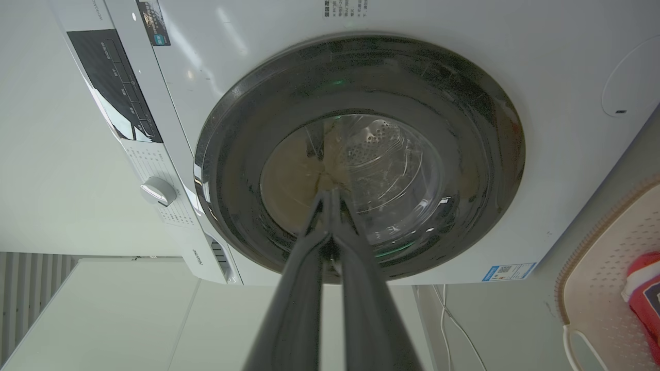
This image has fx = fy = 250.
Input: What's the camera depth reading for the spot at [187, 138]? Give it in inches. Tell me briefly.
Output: Its depth is about 15.3in.
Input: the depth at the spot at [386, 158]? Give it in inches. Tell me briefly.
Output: The spot at [386, 158] sits about 18.0in away.
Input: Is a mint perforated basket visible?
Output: no
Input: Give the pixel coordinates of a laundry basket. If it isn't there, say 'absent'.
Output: [604, 288]
